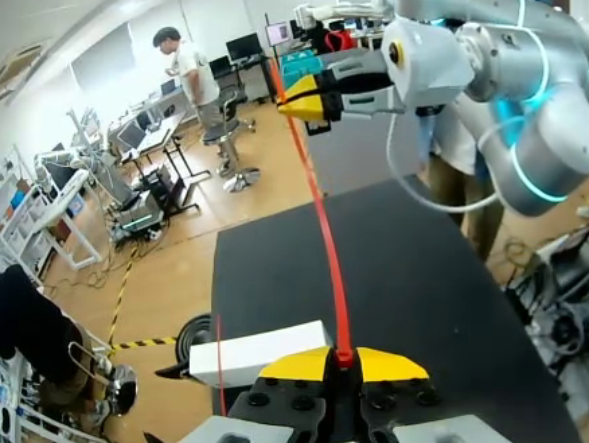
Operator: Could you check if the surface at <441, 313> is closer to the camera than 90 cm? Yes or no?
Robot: yes
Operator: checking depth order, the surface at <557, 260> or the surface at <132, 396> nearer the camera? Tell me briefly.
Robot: The surface at <557, 260> is closer to the camera.
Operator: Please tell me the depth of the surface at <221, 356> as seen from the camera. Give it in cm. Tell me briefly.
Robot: Estimated at 48.6 cm.
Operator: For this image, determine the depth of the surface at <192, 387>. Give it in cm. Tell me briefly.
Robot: The depth is 136.3 cm.
